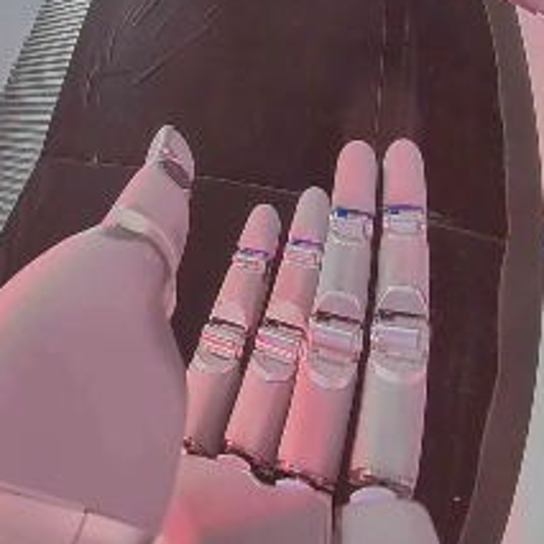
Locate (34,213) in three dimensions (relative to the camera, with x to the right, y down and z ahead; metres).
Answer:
(-0.733, -0.150, 0.895)

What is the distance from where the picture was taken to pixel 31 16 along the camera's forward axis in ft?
3.994

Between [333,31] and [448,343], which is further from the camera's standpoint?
[333,31]

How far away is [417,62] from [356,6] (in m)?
0.223

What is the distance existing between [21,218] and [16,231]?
0.039 metres

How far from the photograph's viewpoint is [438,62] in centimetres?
80.9

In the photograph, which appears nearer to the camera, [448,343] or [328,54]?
[448,343]

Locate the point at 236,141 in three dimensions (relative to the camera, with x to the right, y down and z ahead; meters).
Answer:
(-0.082, -0.261, 0.849)

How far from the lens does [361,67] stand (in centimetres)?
84.0

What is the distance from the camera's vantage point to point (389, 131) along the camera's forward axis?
792 mm

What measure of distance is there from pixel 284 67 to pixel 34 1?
4.656ft

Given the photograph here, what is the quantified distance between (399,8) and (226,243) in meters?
0.714

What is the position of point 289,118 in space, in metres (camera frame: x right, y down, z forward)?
(0.055, -0.299, 0.841)

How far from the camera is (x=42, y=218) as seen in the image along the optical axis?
2.904 ft

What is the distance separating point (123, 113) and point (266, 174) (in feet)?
1.566

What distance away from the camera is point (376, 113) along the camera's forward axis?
808mm

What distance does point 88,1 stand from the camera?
1107 millimetres

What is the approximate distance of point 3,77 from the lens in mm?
1162

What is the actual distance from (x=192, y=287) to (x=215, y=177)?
22.7cm

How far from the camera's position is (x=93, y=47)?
1.006 m

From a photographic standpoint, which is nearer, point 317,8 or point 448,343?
point 448,343
